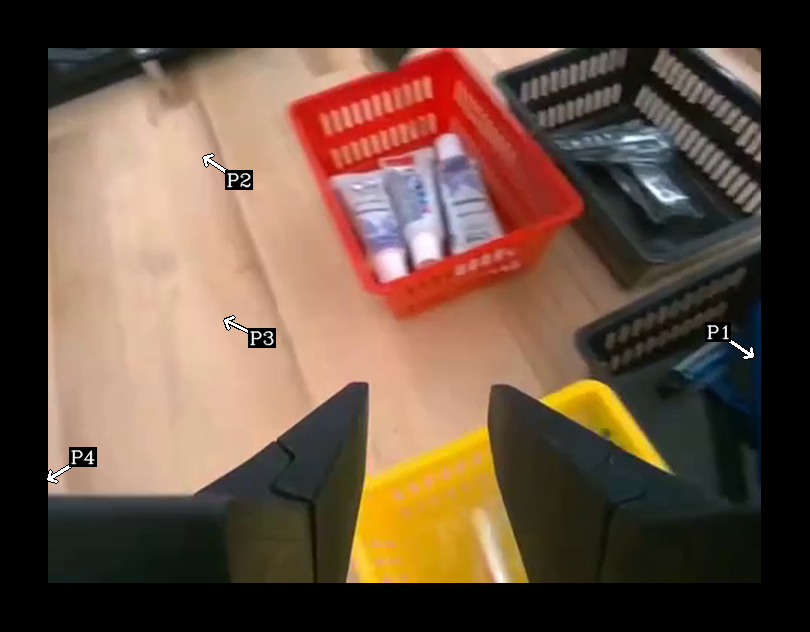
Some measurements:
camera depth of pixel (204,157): 0.362 metres
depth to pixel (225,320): 0.290 metres
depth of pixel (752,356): 0.224 metres
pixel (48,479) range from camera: 0.253 metres
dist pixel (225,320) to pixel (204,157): 0.149 metres
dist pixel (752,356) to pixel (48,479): 0.361 metres
